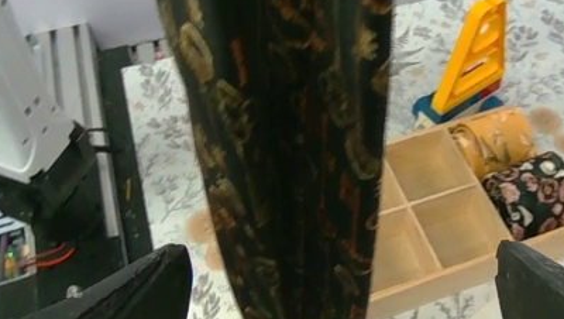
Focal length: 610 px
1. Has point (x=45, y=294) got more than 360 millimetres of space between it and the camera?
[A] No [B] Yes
B
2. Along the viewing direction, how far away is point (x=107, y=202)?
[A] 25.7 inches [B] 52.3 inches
A
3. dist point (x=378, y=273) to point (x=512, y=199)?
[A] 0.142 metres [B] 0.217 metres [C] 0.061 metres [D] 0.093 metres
A
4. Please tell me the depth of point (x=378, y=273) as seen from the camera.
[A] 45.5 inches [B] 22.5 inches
B
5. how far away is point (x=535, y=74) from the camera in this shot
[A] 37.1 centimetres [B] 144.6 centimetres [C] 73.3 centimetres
C
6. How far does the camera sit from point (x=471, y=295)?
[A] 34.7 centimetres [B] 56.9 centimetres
B
